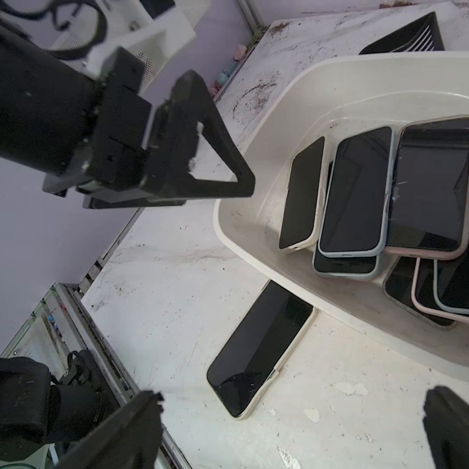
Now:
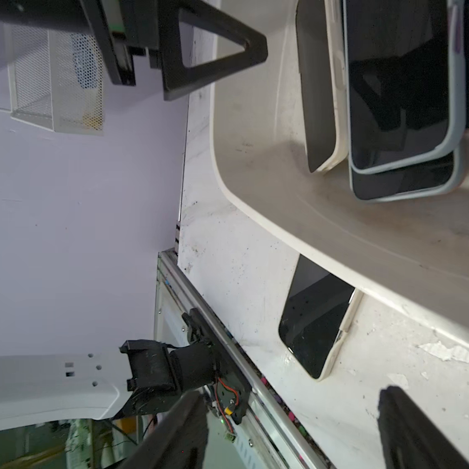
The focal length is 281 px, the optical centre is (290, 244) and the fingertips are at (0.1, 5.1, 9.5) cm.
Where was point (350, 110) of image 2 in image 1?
[324, 220]
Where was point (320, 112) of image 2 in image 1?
[301, 215]
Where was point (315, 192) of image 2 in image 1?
[278, 263]
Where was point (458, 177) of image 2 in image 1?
[376, 272]
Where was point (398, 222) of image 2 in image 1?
[335, 295]
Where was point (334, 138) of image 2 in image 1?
[311, 230]
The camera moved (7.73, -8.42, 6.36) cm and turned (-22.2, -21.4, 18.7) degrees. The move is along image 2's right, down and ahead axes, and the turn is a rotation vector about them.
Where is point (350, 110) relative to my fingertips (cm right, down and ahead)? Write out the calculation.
Match in image 1: (324, 220)
Lens distortion: small
Without the rotation = (324, 220) rotated by (22.2, 21.4, -18.7) degrees = (420, 56)
Disparity in x = 420 - 350 = 70 px
Pixels from centre = 420 - 290 = 130 px
Depth = (focal length * move right - pixels from centre * move ahead) / disparity = (281 * 7.73 - 130 * 6.36) / 70 = (2172.13 - 826.8) / 70 = 1345.33 / 70 = 19.2 cm
Right of the camera ~ 4.1 cm
Down from the camera ~ -8.5 cm
From the fingertips = (right, down, depth) - fingertips = (4.1, -8.5, 19.2) - (0.1, 5.1, 9.5) = (4.0, -13.6, 9.7) cm
Is that point where the fingertips would close? no
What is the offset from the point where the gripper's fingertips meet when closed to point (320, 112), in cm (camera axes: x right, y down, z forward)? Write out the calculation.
Match in image 1: (301, 215)
Lens distortion: small
Without the rotation = (301, 215) rotated by (22.2, 21.4, -18.7) degrees = (388, 64)
Disparity in x = 388 - 320 = 68 px
Pixels from centre = 388 - 290 = 98 px
Depth = (focal length * move right - pixels from centre * move ahead) / disparity = (281 * 7.73 - 98 * 6.36) / 68 = (2172.13 - 623.28) / 68 = 1548.85 / 68 = 22.8 cm
Right of the camera ~ 2.5 cm
Down from the camera ~ -10.0 cm
From the fingertips = (right, down, depth) - fingertips = (2.5, -10.0, 22.8) - (0.1, 5.1, 9.5) = (2.4, -15.1, 13.3) cm
Is that point where the fingertips would close? no
